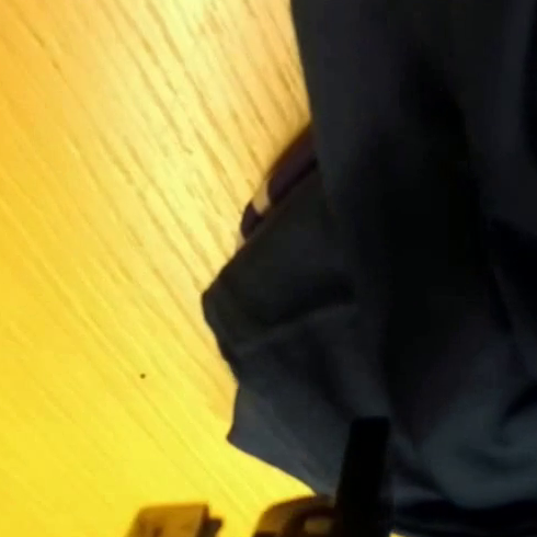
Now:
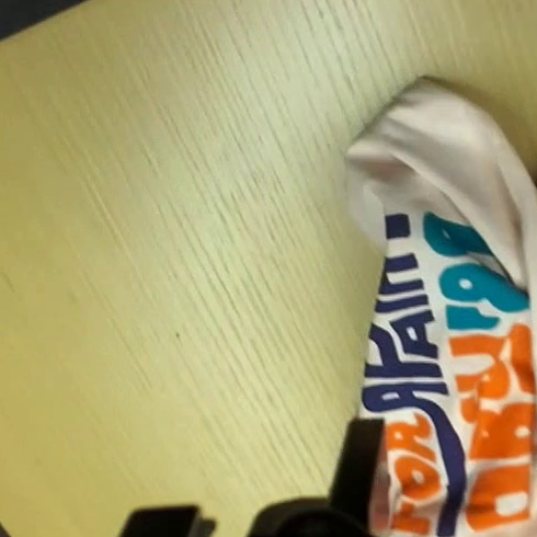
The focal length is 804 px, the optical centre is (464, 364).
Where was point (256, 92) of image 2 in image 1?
out of view
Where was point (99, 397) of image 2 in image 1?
[5, 473]
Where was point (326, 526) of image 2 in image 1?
on the gripper
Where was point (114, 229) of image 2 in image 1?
out of view
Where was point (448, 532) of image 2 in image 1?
out of view
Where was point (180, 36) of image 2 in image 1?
out of view
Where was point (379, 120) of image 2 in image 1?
out of view
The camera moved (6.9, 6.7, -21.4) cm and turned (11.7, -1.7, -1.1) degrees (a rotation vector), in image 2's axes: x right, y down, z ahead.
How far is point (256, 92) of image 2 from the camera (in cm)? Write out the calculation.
Match in image 1: out of view, so can't triangulate
Depth ≈ 39.2 cm
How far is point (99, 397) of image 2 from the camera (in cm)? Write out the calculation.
Match in image 1: (5, 473)
Lens distortion: small
Without the rotation = (5, 473) rotated by (-11.7, 1.7, 1.1) degrees = (11, 635)
Shift in y = 635 - 397 = 238 px
Pixels from centre = 635 - 364 = 271 px
Depth = (focal length × move down - pixels from centre × move ahead) / shift = (804 × 6.7 - 271 × (-21.4)) / 238 = (5386.8 - (-5799.4)) / 238 = 11186.2 / 238 = 47.0 cm
